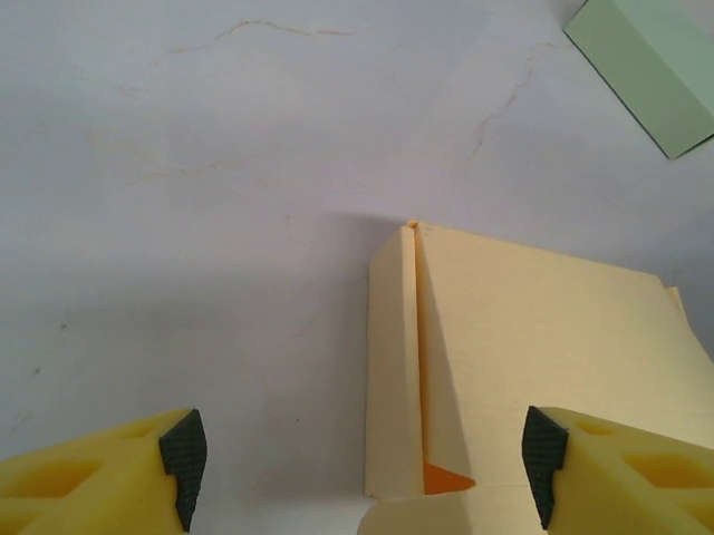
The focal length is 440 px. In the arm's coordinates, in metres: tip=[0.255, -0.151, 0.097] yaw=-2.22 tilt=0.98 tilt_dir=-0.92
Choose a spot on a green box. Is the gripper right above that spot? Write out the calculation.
Green box: pixel (643, 45)
Where the gripper would land: (279, 457)
Offset right in the image ≈ 0.255 m
Offset up in the image ≈ 0.301 m
Image right, in the arm's axes = (cos(yaw), sin(yaw)) = (cos(-2.22), sin(-2.22)) = (-0.605, -0.797)
Image up, in the arm's axes = (-sin(yaw), cos(yaw)) = (0.797, -0.605)
Move = offset right * image right + offset up * image up = 0.255 * (-0.605, -0.797) + 0.301 * (0.797, -0.605) = (0.086, -0.385) m
Goal = tip + move = (0.255, -0.151) + (0.086, -0.385) = (0.341, -0.536) m
Distance to move = sqrt(0.086^2 + (-0.385)^2) = 0.394 m
Lined up (within 0.02 m)? 0.394 >= 0.02, so no
